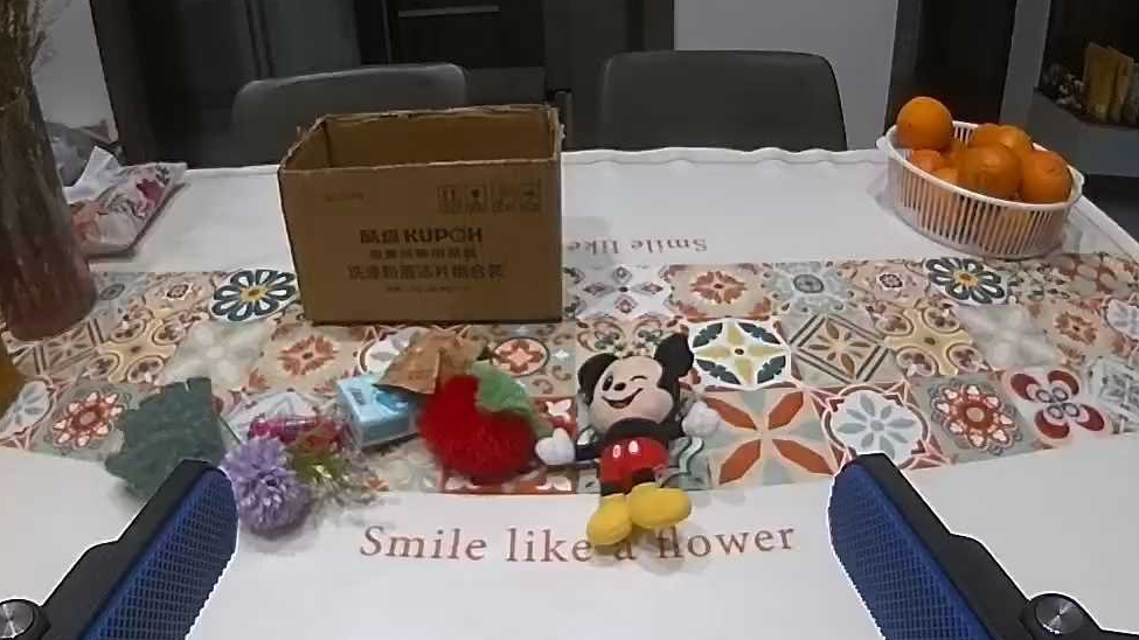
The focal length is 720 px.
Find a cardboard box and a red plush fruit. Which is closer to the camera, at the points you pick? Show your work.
Cardboard box: at (425, 216), depth ≈ 57.3 cm
Red plush fruit: at (477, 443), depth ≈ 45.1 cm
Compare the depths: 45.1 < 57.3
Answer: red plush fruit
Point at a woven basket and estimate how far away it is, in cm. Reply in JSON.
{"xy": [958, 216], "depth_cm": 67.5}
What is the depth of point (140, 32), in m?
1.807
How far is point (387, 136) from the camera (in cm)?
69.0
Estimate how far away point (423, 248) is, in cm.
58.7
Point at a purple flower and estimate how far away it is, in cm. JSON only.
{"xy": [270, 496], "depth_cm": 40.9}
